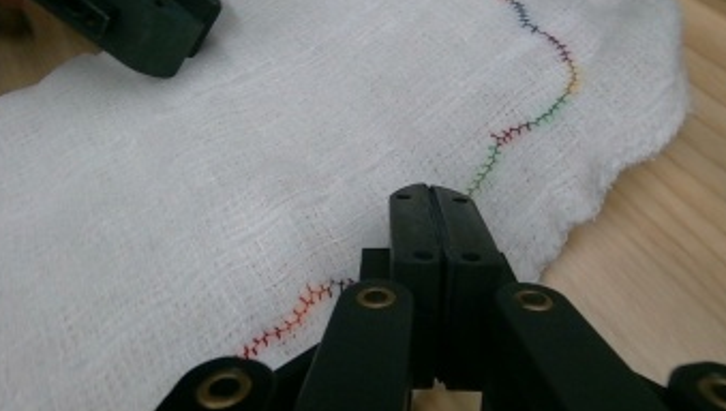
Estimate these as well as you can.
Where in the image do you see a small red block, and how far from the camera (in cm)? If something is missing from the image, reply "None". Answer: None
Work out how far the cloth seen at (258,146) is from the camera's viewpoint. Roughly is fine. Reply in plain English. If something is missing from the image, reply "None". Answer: The distance from the camera to the cloth seen at (258,146) comes out to 12 cm.
